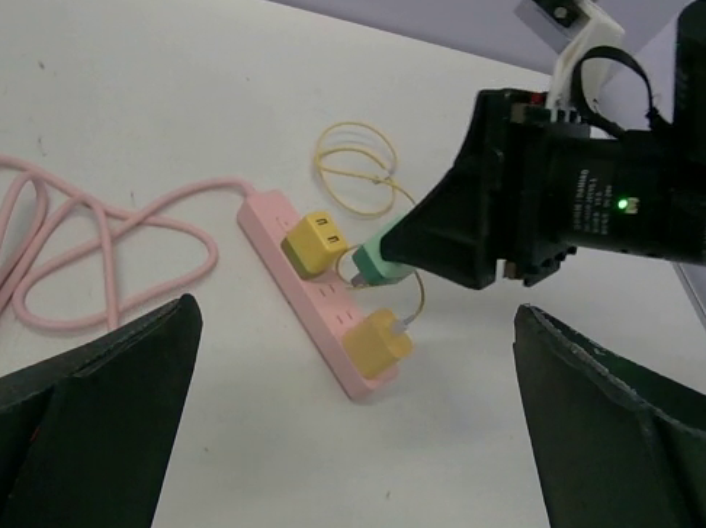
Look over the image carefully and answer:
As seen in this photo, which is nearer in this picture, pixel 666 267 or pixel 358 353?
pixel 358 353

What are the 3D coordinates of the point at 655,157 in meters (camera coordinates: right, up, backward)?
(0.138, 0.048, -0.250)

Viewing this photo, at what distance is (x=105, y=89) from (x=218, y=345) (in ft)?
0.89

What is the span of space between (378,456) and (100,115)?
15.33 inches

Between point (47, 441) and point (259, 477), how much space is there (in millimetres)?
368

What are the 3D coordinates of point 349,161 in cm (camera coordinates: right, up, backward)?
(-0.3, 11.3, -62.6)

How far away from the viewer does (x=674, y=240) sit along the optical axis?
246 millimetres

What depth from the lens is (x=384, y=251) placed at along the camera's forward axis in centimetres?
34.6

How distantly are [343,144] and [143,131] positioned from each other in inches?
8.36

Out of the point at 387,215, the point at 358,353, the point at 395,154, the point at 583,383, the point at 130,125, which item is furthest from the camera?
the point at 395,154

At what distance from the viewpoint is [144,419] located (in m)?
0.12

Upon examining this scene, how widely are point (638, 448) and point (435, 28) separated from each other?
2.692 ft

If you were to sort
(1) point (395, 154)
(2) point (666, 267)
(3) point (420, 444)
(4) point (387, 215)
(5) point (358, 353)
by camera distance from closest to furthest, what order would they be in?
(5) point (358, 353) → (3) point (420, 444) → (4) point (387, 215) → (1) point (395, 154) → (2) point (666, 267)

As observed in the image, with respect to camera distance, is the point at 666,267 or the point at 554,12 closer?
the point at 554,12

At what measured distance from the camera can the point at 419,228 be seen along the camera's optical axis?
12.77 inches

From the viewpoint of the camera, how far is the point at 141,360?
0.379 feet

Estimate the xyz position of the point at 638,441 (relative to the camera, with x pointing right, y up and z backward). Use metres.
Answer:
(0.040, -0.025, -0.078)

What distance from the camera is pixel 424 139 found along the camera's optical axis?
70.1 centimetres

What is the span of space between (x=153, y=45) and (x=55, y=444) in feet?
1.91

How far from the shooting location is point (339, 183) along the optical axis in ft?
1.98

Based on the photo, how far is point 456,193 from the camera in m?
0.30

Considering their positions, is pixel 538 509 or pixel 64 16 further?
pixel 64 16

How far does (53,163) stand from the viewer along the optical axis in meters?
0.48
